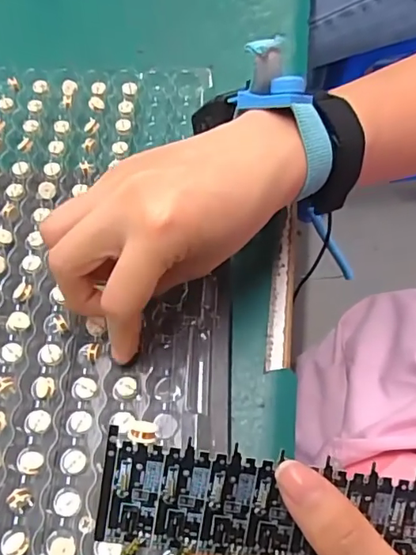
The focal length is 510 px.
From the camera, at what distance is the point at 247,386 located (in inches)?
10.40

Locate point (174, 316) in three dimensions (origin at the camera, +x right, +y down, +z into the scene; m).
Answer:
(-0.018, 0.022, 0.268)

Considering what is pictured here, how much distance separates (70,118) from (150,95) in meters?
0.056

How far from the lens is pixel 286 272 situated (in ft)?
0.998

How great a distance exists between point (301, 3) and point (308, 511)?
15.93 inches

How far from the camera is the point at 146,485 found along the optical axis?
0.165 meters

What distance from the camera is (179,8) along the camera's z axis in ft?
1.465

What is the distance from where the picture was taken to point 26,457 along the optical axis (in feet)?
0.749

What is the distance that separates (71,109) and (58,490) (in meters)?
0.243

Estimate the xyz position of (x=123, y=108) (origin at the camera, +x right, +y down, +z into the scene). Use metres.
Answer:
(-0.057, -0.110, 0.348)

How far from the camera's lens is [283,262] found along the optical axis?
308 millimetres

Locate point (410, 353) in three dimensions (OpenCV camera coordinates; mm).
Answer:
(151, 59, 380)

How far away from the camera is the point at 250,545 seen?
6.61 inches

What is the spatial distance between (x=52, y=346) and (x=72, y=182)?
4.42 inches

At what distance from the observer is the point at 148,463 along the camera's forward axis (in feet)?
0.541

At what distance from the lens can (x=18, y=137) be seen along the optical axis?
33.5cm

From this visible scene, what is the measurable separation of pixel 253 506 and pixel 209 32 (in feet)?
1.253
